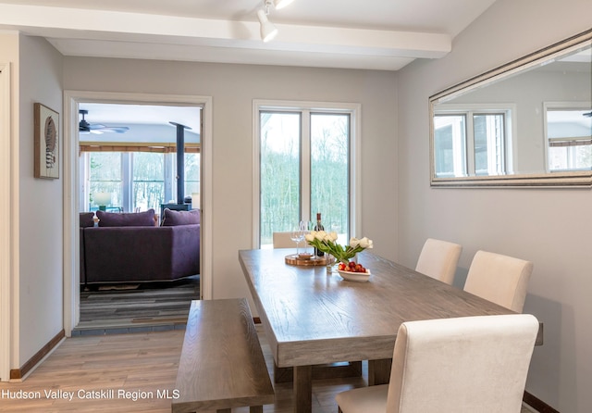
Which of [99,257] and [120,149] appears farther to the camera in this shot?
[120,149]

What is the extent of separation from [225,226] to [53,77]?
1.88 m

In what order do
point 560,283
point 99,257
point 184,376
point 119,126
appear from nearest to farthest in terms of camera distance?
1. point 184,376
2. point 560,283
3. point 99,257
4. point 119,126

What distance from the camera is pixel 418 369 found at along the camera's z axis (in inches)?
41.8

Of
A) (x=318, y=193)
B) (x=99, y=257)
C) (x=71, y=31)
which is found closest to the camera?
(x=71, y=31)

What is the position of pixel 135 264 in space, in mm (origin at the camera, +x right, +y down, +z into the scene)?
(-1993, 718, 4895)

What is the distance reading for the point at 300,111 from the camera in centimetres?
396

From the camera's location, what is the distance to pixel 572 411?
206 centimetres

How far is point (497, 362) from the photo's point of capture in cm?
111

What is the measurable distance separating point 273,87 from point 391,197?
5.32 feet

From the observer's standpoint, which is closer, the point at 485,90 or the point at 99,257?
the point at 485,90

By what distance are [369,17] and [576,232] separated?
6.29 feet

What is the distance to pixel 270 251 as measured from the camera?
3010 millimetres

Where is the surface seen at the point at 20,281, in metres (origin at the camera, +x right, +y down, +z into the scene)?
(-1.87, 0.51, 2.68)

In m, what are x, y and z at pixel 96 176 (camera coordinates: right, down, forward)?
(-4.56, -0.69, 9.02)

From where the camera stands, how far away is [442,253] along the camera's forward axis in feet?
8.11

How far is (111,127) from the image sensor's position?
743cm

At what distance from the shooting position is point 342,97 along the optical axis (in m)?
3.93

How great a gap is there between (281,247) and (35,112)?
2.12m

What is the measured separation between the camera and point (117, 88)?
3.55m

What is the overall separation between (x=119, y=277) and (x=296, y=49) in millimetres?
3529

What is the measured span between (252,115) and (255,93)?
216 mm

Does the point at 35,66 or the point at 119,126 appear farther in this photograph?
the point at 119,126
